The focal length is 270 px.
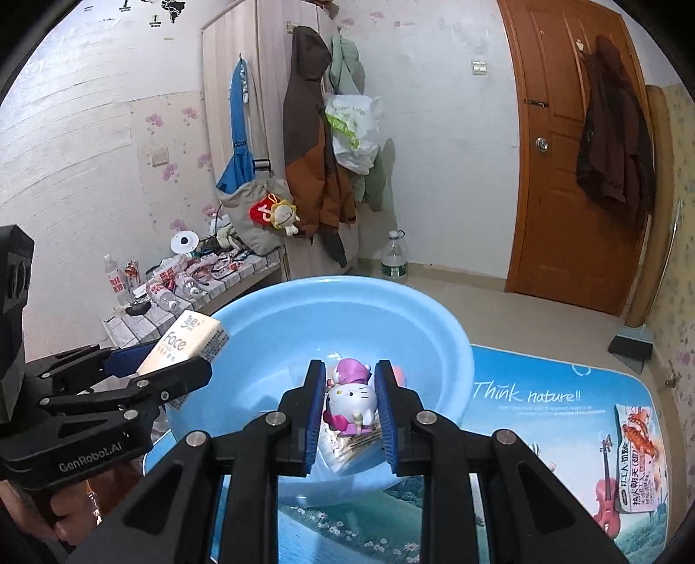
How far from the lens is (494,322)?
3.907ft

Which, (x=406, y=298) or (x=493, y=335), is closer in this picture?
(x=406, y=298)

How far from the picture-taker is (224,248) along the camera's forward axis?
106.3cm

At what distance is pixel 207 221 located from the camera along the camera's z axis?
1170 mm

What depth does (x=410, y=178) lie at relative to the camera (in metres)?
1.388

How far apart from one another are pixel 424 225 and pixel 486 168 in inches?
20.25

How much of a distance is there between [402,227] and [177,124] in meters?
1.394

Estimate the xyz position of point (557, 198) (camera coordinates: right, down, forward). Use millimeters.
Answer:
(1098, -524, 1004)

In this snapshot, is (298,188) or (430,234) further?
(430,234)

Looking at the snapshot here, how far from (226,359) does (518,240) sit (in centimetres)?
150.6

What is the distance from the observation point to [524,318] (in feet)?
3.897

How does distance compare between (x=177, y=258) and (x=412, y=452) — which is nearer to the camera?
(x=412, y=452)

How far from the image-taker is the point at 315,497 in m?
0.100

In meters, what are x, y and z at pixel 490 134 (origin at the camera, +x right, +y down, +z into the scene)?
(0.735, -0.845, 1.042)

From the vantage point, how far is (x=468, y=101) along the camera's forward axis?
39.16 inches

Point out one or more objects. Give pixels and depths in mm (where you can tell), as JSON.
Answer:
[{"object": "little white cat toy", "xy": [349, 401], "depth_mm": 100}, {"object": "snack packet", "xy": [640, 455]}, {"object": "tabletop", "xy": [543, 434], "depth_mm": 189}]

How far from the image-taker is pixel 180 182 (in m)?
0.976

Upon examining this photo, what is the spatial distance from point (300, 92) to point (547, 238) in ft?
4.626
